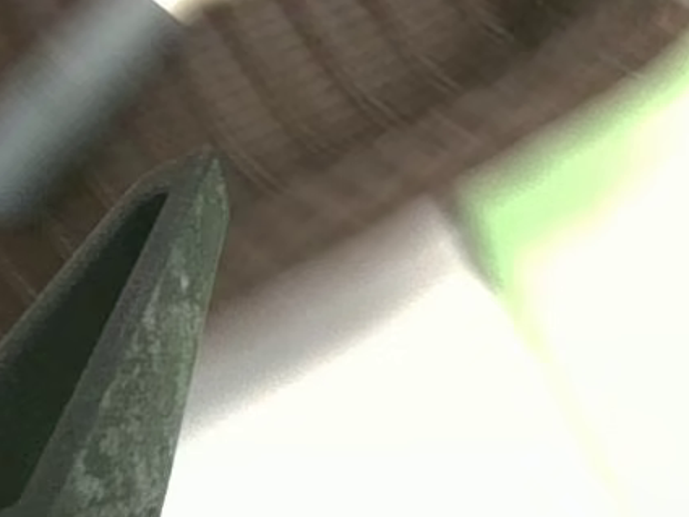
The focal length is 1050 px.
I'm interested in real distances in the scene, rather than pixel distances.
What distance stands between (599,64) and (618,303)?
10.8 centimetres

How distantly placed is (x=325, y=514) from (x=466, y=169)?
0.497 feet

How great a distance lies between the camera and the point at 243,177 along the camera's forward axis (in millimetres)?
335

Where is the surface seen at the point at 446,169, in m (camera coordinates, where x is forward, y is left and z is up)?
(0.225, -0.023, 0.019)

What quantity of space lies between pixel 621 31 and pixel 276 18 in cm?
14.5

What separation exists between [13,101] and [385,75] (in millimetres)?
117

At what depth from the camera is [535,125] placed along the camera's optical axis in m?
0.221

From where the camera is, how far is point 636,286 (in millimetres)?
304

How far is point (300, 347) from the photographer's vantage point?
33.9 cm

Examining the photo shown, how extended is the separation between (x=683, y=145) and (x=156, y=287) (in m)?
0.236

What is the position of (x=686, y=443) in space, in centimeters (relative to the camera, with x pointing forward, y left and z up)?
(29.8, -10.1, -5.5)

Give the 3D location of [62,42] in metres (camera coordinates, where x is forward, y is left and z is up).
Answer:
(0.360, 0.090, 0.071)

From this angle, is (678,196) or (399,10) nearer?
(678,196)

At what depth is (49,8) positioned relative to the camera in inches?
14.32

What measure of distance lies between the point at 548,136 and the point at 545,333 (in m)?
0.104

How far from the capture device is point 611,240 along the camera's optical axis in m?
0.307

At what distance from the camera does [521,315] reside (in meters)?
0.315

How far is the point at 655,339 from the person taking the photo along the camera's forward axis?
30.2 cm

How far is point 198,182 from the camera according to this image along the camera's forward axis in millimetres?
120
